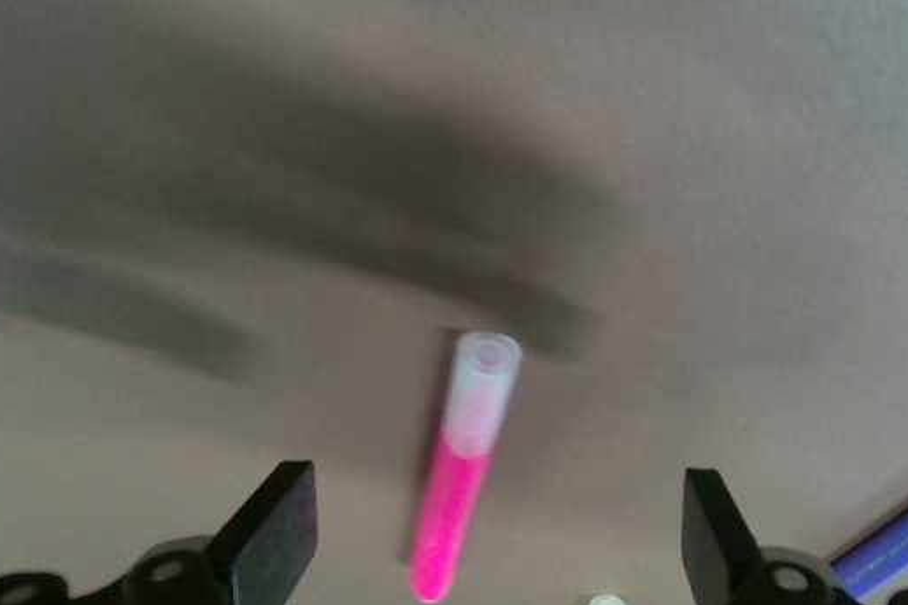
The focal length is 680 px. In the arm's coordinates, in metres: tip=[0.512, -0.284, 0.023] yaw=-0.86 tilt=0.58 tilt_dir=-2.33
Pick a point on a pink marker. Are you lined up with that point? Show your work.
Pink marker: pixel (488, 358)
Where the gripper would land: (495, 437)
Offset right in the picture ~ 0.000 m
Offset up in the picture ~ 0.028 m
Picture right, in the arm's axes = (cos(yaw), sin(yaw)) = (cos(-0.86), sin(-0.86)) = (0.652, -0.758)
Picture up, in the arm's axes = (-sin(yaw), cos(yaw)) = (0.758, 0.652)
Move = offset right * picture right + offset up * picture up = 0.000 * (0.652, -0.758) + 0.028 * (0.758, 0.652) = (0.021, 0.018) m
Goal = tip + move = (0.512, -0.284) + (0.021, 0.018) = (0.533, -0.266) m
Distance to move = sqrt(0.021**2 + 0.018**2) = 0.028 m
Lined up (within 0.02 m)? 0.028 >= 0.02, so no
